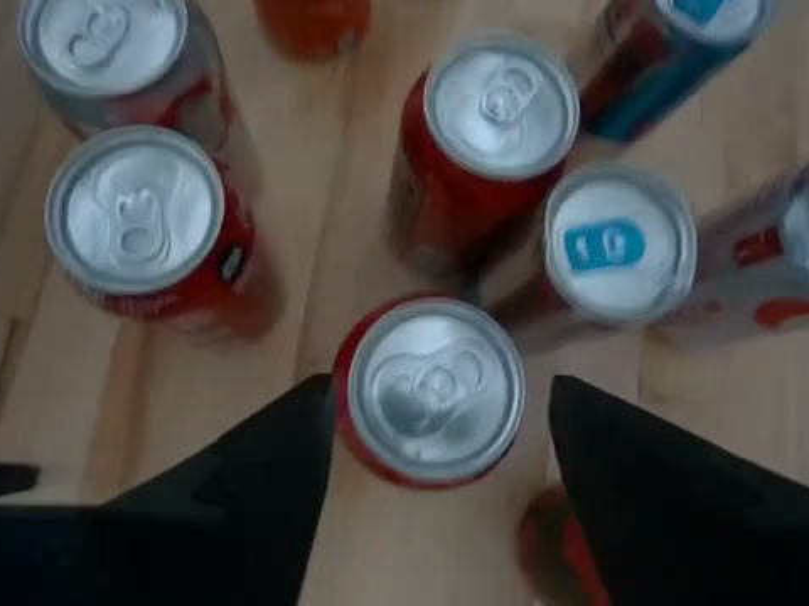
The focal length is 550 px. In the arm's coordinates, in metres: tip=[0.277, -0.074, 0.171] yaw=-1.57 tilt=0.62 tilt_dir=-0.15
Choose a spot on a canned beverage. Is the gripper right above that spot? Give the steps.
Canned beverage: at (428, 371)
Where the gripper would land: (413, 419)
Error right in the picture ≈ 0.005 m
Error up in the picture ≈ 0.014 m
Picture right, in the arm's axes = (cos(yaw), sin(yaw)) = (cos(-1.57), sin(-1.57)) = (0.001, -1.000)
Picture up, in the arm's axes = (-sin(yaw), cos(yaw)) = (1.000, 0.001)
Move = error right * picture right + error up * picture up = 0.005 * (0.001, -1.000) + 0.014 * (1.000, 0.001) = (0.014, -0.005) m
Target = tip + move = (0.277, -0.074) + (0.014, -0.005) = (0.291, -0.079) m
Length of the move = sqrt(0.014^2 + (-0.005)^2) = 0.015 m
Lined up (within 0.02 m)? 0.015 < 0.02, so yes
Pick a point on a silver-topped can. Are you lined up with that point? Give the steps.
Silver-topped can: at (597, 278)
Where the gripper would land: (413, 419)
Error right in the picture ≈ 0.056 m
Error up in the picture ≈ 0.042 m
Picture right, in the arm's axes = (cos(yaw), sin(yaw)) = (cos(-1.57), sin(-1.57)) = (0.001, -1.000)
Picture up, in the arm's axes = (-sin(yaw), cos(yaw)) = (1.000, 0.001)
Move = error right * picture right + error up * picture up = 0.056 * (0.001, -1.000) + 0.042 * (1.000, 0.001) = (0.042, -0.056) m
Target = tip + move = (0.277, -0.074) + (0.042, -0.056) = (0.319, -0.130) m
Length of the move = sqrt(0.042^2 + (-0.056)^2) = 0.070 m
Lined up (within 0.02 m)? 0.070 >= 0.02, so no
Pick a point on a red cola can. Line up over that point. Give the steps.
Red cola can: at (125, 58)
Where the gripper would land: (413, 419)
Error right in the picture ≈ -0.095 m
Error up in the picture ≈ 0.117 m
Picture right, in the arm's axes = (cos(yaw), sin(yaw)) = (cos(-1.57), sin(-1.57)) = (0.001, -1.000)
Picture up, in the arm's axes = (-sin(yaw), cos(yaw)) = (1.000, 0.001)
Move = error right * picture right + error up * picture up = -0.095 * (0.001, -1.000) + 0.117 * (1.000, 0.001) = (0.117, 0.095) m
Target = tip + move = (0.277, -0.074) + (0.117, 0.095) = (0.394, 0.021) m
Length of the move = sqrt(0.117^2 + 0.095^2) = 0.151 m
Already lined up (within 0.02 m)? 0.151 >= 0.02, so no
